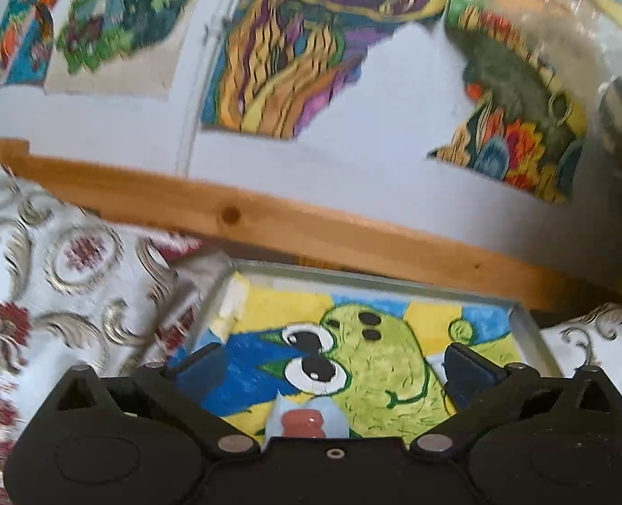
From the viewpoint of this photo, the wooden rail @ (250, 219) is 36.2 cm away.
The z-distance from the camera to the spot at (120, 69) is 37.4 cm.
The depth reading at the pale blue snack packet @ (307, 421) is 23.3 cm.
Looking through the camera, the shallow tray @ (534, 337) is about 31.5 cm away.
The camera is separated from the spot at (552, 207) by 40.2 cm.
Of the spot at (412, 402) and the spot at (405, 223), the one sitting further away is the spot at (405, 223).
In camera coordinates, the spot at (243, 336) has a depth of 31.8 cm.
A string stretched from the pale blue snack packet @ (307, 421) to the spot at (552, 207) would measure 44.0 cm.
